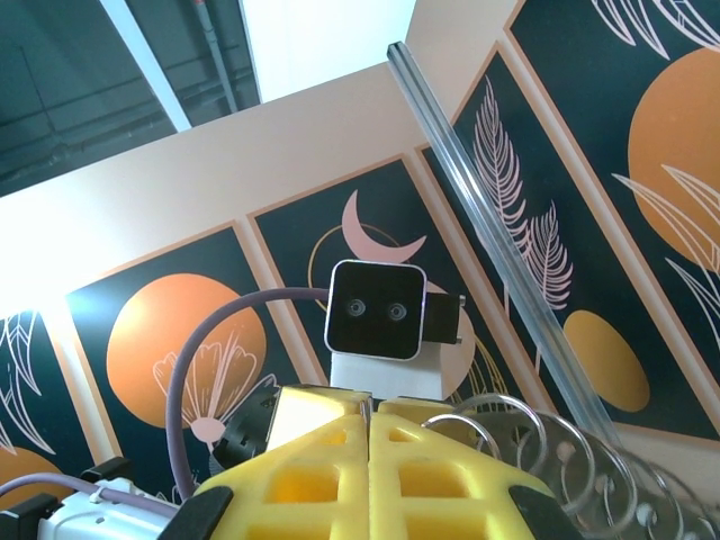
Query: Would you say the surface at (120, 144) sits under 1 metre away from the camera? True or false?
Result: False
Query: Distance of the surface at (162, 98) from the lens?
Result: Depth: 241.1 centimetres.
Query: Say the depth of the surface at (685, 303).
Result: Its depth is about 52.6 centimetres.
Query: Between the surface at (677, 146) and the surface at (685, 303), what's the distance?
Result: Just about 19.1 centimetres.
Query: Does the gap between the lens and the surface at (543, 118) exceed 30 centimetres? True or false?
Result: True
